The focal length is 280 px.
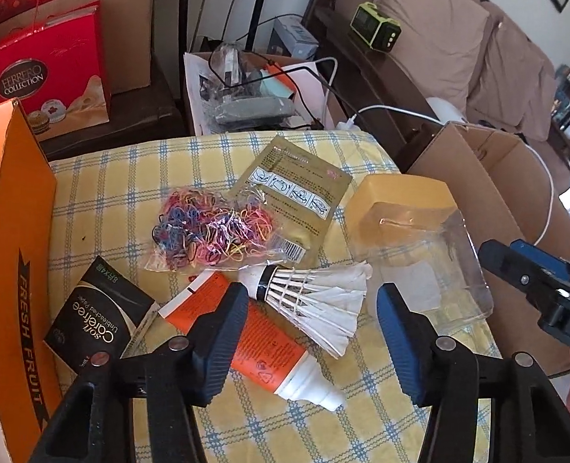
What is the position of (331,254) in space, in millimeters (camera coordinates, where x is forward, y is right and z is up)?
(227, 38, -19)

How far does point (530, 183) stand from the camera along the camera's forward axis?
1.190ft

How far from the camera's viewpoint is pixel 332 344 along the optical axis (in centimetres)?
15.1

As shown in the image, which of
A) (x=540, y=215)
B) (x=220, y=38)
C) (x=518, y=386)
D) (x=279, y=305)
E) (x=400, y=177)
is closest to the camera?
(x=518, y=386)

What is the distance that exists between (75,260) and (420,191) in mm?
276

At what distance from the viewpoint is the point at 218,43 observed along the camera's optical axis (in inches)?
27.86

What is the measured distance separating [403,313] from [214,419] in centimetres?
14.0

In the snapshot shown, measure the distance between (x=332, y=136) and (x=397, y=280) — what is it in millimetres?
169

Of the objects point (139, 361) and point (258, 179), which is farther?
point (258, 179)

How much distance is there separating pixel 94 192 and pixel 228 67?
438 millimetres

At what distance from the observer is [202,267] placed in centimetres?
19.5

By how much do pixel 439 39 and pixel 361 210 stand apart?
84.0 cm

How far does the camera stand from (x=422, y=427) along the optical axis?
165mm

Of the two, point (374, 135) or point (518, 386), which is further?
point (374, 135)

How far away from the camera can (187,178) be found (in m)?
0.230

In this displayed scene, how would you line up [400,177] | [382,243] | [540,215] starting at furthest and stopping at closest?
1. [540,215]
2. [382,243]
3. [400,177]

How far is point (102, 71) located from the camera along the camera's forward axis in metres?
0.385

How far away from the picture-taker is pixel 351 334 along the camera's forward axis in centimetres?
14.4

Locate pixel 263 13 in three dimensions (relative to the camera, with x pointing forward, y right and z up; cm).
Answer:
(74.3, -9.4, 73.0)

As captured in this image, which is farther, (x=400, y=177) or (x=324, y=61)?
(x=324, y=61)

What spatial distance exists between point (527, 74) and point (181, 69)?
1.583 meters

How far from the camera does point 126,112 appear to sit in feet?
1.589

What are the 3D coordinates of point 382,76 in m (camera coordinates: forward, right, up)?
(0.475, 0.190, 0.309)
